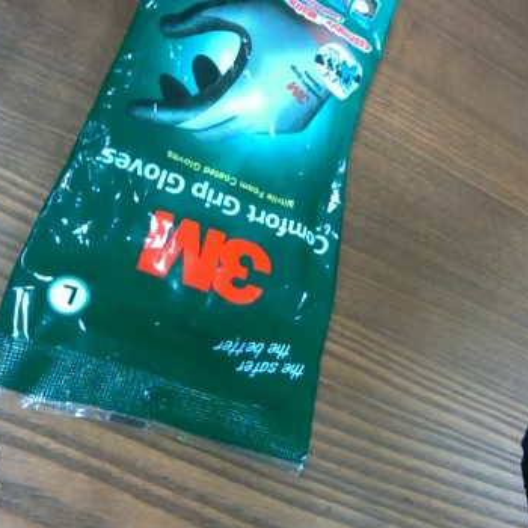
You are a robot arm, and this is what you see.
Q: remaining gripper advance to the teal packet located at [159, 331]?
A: Approx. 10.5 cm.
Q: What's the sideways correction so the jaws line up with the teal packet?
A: Left by 4.6 cm.
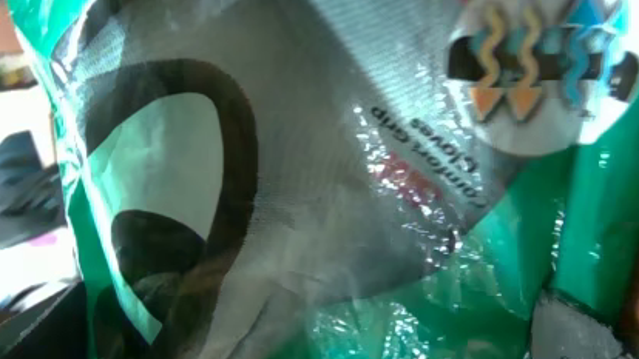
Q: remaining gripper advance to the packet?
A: Approx. 0.6 cm.
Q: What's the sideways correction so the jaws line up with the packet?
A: Right by 0.9 cm.
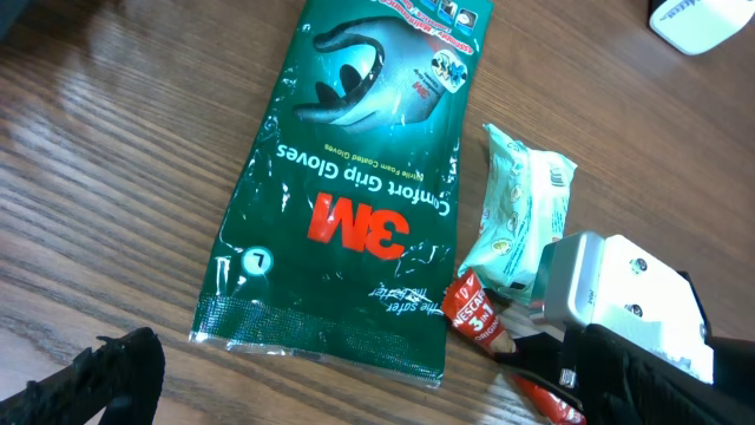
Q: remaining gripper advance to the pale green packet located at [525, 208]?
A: Approx. 15.3 cm.
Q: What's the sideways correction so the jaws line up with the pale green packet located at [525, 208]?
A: Right by 9.6 cm.
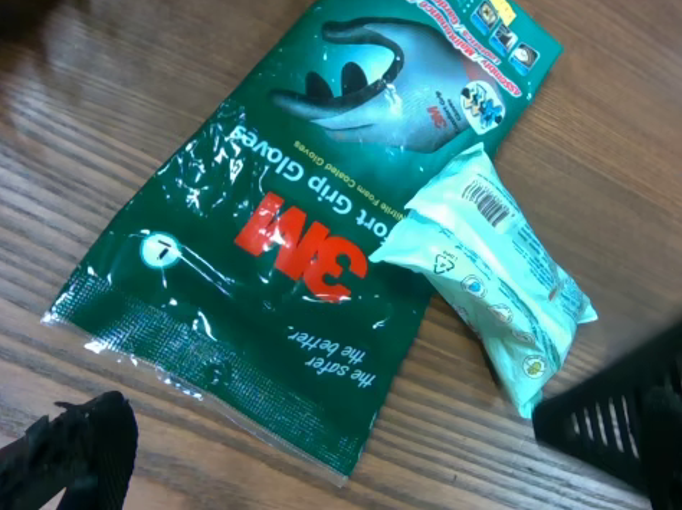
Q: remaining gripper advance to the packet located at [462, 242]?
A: Approx. 12.3 cm.
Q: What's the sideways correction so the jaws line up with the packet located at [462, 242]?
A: Right by 3.0 cm.
